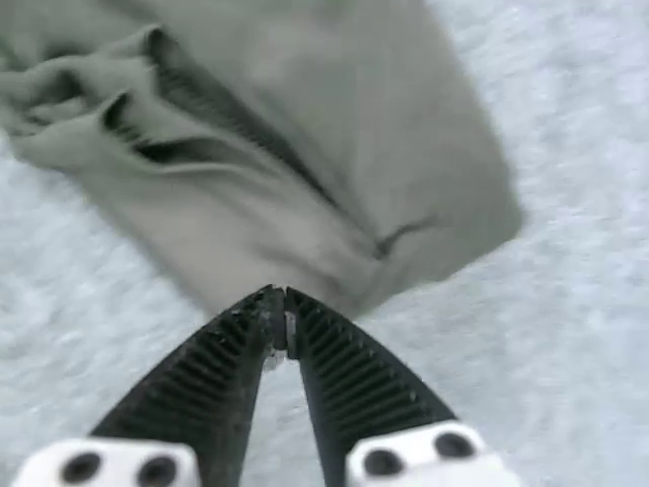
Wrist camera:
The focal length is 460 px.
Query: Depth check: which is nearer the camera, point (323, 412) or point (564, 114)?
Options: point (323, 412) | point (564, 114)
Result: point (323, 412)
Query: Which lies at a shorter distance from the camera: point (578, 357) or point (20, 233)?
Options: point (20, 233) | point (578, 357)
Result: point (20, 233)
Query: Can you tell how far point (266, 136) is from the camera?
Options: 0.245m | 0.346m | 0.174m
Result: 0.174m
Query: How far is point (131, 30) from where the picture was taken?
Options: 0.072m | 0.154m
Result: 0.154m
